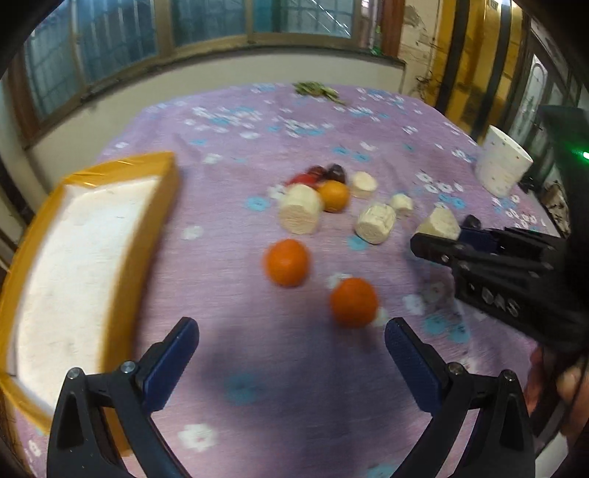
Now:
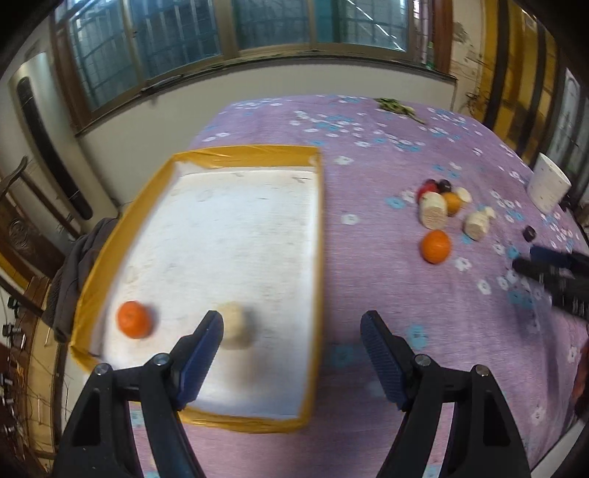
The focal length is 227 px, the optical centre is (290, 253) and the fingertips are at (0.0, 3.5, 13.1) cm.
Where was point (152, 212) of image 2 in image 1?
[45, 239]
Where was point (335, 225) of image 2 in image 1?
[175, 241]
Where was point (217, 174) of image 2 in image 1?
[96, 193]
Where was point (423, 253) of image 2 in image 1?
[269, 271]
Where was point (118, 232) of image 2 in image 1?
[17, 264]
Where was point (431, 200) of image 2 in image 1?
[292, 196]
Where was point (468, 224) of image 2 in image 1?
[359, 222]
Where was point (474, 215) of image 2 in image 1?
[369, 209]
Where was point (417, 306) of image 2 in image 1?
[242, 347]
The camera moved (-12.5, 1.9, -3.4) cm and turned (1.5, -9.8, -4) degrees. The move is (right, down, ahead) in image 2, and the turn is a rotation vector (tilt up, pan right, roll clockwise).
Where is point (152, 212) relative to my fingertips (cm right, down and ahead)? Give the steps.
Same point in image 1: (45, 239)
Lens distortion: too large to triangulate
Depth by eye ~ 26.8 cm
Right of the camera ~ -19.1 cm
Down from the camera ~ -5.7 cm
Offset = (right, down, depth) - fingertips = (-19.1, -5.7, 26.8) - (0.0, 3.5, 13.1) = (-19.1, -9.2, 13.7) cm
Between the fingers? no
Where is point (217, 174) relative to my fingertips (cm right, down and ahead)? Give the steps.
Same point in image 1: (96, 193)
Lens distortion: too large to triangulate
Depth by eye ~ 31.8 cm
Right of the camera ~ -11.2 cm
Down from the camera ~ -12.1 cm
Offset = (right, down, depth) - fingertips = (-11.2, -12.1, 31.8) - (0.0, 3.5, 13.1) = (-11.2, -15.6, 18.7) cm
Between the fingers? no
